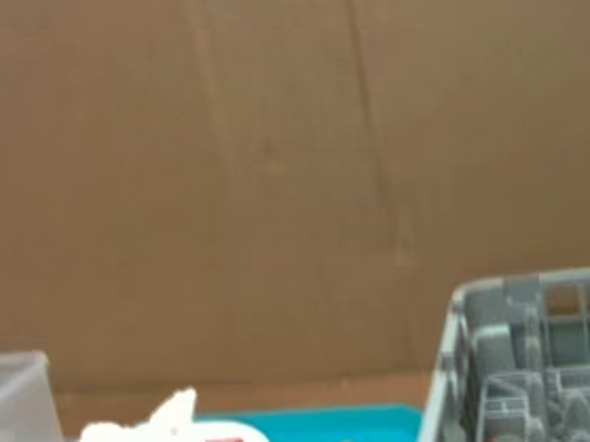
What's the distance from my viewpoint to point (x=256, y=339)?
About 71.1 centimetres
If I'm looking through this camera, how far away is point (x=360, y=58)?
About 59.7 centimetres
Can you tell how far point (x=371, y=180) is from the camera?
About 62.3 centimetres
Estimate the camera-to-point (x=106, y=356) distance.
About 78.3 centimetres
